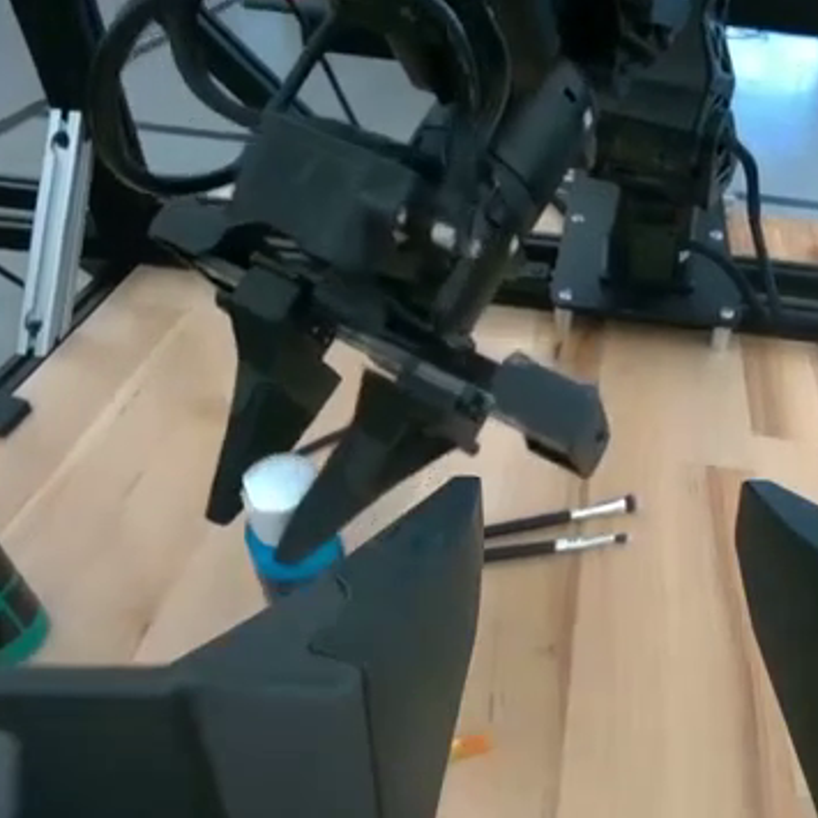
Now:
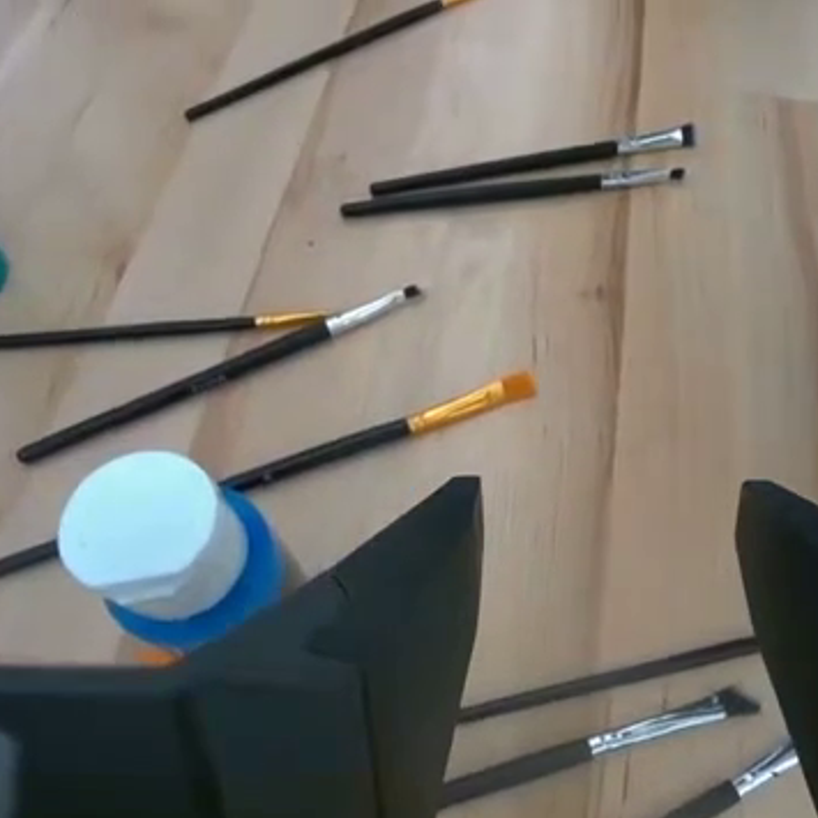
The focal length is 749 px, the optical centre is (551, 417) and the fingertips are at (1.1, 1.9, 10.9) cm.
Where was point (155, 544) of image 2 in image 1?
out of view
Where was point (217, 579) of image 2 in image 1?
out of view
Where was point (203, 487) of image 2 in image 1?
out of view
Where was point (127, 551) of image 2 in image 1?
out of view
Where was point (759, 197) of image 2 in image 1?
[691, 556]
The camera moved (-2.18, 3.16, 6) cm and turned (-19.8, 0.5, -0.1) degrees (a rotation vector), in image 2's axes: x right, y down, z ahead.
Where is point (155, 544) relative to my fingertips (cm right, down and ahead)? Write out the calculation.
Same point in image 1: out of view, so can't triangulate
Depth ≈ 13.2 cm
Right of the camera = (x - centre x) × depth / focal length = (155 - 551) × 13.2 / 749 = -7.0 cm
Down from the camera = (y - centre y) × depth / focal length = (544 - 417) × 13.2 / 749 = 2.2 cm
Offset = (right, down, depth) - fingertips = (-7.0, 2.2, 13.2) - (1.1, 1.9, 10.9) = (-8.1, 0.3, 2.3) cm
If I closed now, would that point be between the fingertips? no
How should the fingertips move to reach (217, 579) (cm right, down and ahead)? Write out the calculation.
Same point in image 1: out of view, so can't triangulate
Depth ≈ 14.5 cm
Right of the camera = (x - centre x) × depth / focal length = (217 - 551) × 14.5 / 749 = -6.5 cm
Down from the camera = (y - centre y) × depth / focal length = (579 - 417) × 14.5 / 749 = 3.1 cm
Offset = (right, down, depth) - fingertips = (-6.5, 3.1, 14.5) - (1.1, 1.9, 10.9) = (-7.6, 1.2, 3.6) cm
If I closed now, would that point be between the fingertips? no
